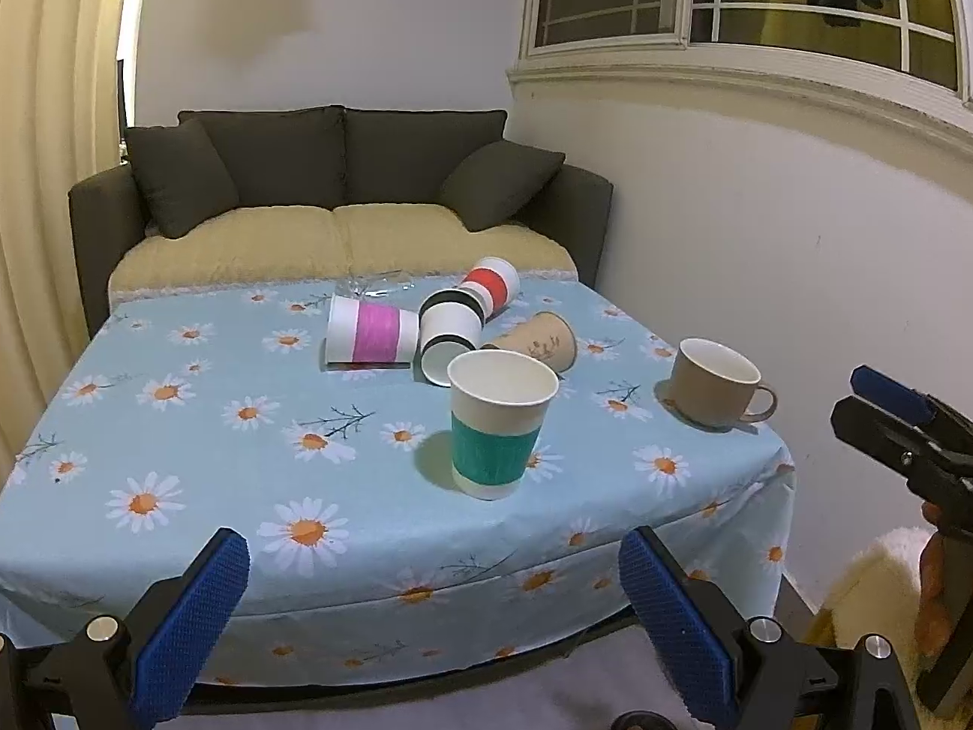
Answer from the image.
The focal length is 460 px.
Poking the beige mug seen at (711, 387) so it drifts toward the teal-banded paper cup seen at (503, 391): left or right side, as the camera sees it?

right

Sweeping the beige mug seen at (711, 387) farther from the teal-banded paper cup seen at (503, 391): fingers go on which side of the beige mug seen at (711, 387), left or right, in the camera view?

left

